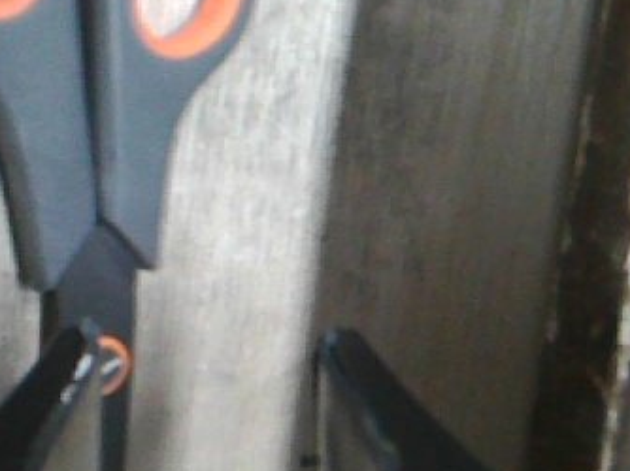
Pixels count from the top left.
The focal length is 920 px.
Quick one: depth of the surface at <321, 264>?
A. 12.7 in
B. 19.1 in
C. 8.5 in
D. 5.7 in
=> C
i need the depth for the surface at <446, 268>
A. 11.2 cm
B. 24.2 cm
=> B
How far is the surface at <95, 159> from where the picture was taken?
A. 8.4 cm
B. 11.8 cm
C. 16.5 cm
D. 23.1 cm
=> C
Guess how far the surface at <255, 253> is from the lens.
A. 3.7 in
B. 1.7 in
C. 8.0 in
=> C
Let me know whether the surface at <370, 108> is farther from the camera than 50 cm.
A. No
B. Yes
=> A
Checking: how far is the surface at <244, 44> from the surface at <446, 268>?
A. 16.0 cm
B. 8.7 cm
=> B
